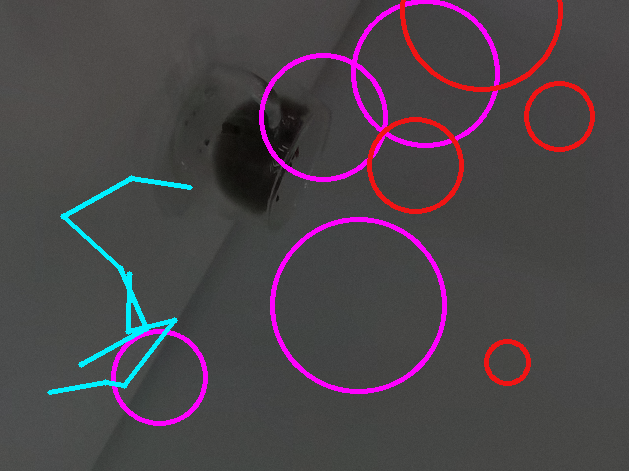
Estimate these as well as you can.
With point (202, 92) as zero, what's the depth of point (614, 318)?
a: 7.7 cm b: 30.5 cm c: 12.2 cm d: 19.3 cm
d
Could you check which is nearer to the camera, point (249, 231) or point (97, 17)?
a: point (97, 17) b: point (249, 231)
a
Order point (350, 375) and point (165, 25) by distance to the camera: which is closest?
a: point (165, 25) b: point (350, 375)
a
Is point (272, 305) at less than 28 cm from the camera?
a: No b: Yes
a
